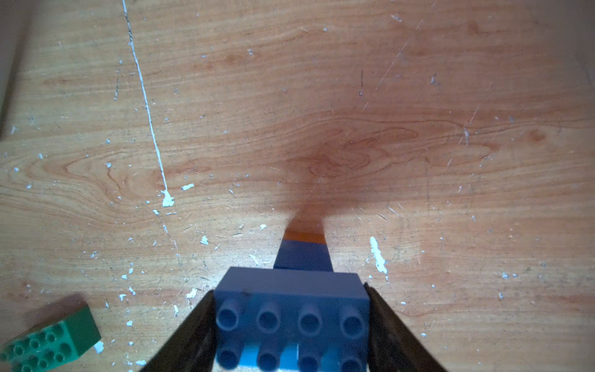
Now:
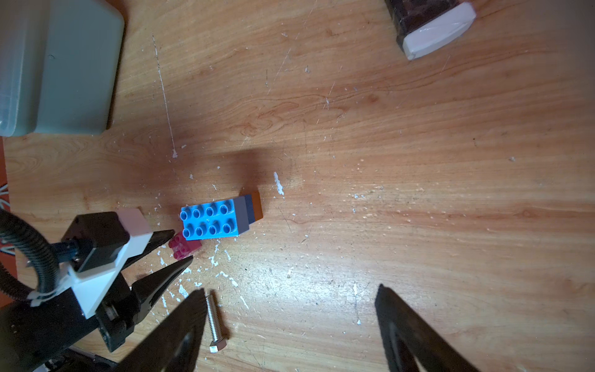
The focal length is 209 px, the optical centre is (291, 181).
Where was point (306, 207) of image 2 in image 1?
[424, 292]
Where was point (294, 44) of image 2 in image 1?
[413, 36]
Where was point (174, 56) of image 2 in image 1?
[166, 20]
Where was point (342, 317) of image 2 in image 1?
out of view
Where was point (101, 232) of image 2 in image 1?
moved
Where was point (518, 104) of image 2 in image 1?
out of view
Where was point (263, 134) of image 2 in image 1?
[353, 175]
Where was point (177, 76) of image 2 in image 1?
[173, 57]
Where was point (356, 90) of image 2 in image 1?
[513, 122]
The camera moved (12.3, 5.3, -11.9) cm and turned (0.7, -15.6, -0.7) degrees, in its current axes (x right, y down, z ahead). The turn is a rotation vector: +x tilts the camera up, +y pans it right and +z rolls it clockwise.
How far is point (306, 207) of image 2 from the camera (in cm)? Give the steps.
Match in image 1: (424, 292)
Lens distortion: small, but non-square pixels can throw off triangulation
Depth by eye ≈ 24.4 cm
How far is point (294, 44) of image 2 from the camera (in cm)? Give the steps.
Match in image 1: (413, 36)
Lens distortion: small, but non-square pixels can throw off triangulation
Depth by eye ≈ 24.1 cm
